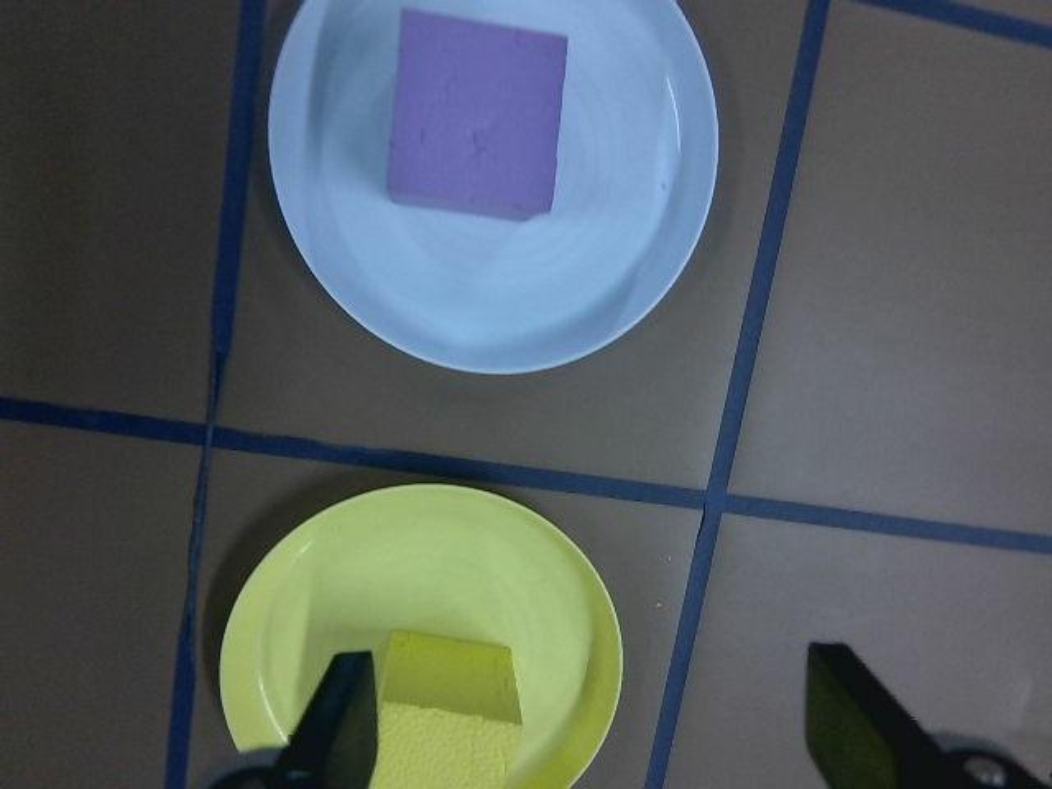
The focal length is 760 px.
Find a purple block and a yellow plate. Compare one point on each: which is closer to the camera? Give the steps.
Purple block: pixel (479, 112), depth ≈ 29.1 cm
Yellow plate: pixel (314, 610), depth ≈ 36.5 cm
Compare the depths: 29.1 < 36.5
Closer: purple block
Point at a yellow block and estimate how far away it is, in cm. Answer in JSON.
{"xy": [447, 699], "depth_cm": 33.5}
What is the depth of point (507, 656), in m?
0.376
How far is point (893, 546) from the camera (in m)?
0.408
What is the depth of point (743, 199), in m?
0.365
